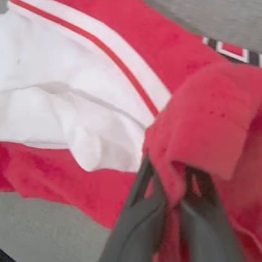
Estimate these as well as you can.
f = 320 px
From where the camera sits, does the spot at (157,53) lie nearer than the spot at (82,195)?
Yes

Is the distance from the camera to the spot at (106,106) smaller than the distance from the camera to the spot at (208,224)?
No

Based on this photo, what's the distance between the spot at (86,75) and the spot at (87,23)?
Best guess: 3.2 centimetres.

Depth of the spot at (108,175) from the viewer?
About 20.3 centimetres from the camera.

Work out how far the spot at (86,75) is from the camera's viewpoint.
It's about 20.1 centimetres away.

